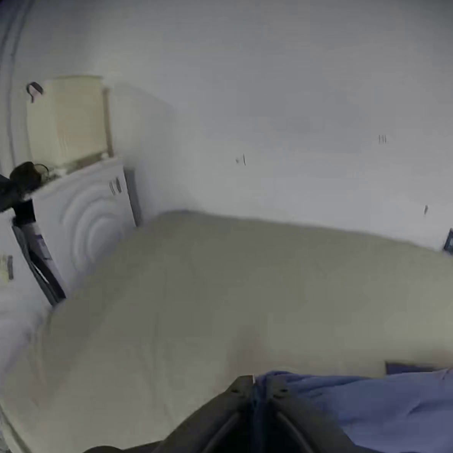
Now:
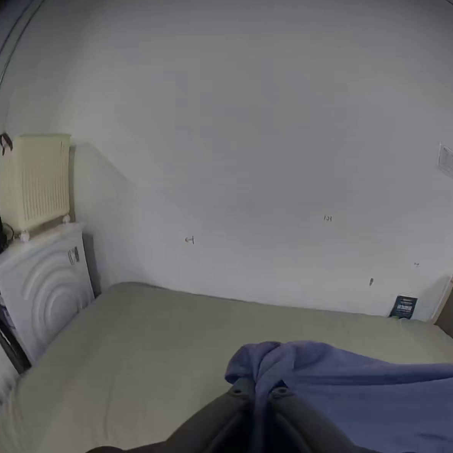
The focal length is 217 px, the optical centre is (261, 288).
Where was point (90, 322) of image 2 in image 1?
[135, 244]
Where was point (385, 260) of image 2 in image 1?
[438, 189]
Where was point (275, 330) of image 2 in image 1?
[336, 245]
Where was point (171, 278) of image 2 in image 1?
[221, 201]
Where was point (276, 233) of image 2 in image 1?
[332, 151]
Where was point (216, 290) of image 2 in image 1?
[268, 212]
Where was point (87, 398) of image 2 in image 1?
[133, 311]
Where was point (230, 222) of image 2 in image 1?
[284, 140]
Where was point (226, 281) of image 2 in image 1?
[280, 201]
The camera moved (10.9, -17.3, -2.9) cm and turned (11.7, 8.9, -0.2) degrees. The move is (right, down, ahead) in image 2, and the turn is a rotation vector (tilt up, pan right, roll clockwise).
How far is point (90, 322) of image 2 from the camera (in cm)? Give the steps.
In image 1: (135, 244)
Lens distortion: too large to triangulate
Estimated depth ~ 72.8 cm
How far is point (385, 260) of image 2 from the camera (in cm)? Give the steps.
In image 1: (438, 189)
Lens distortion: too large to triangulate
Estimated depth ~ 104.4 cm
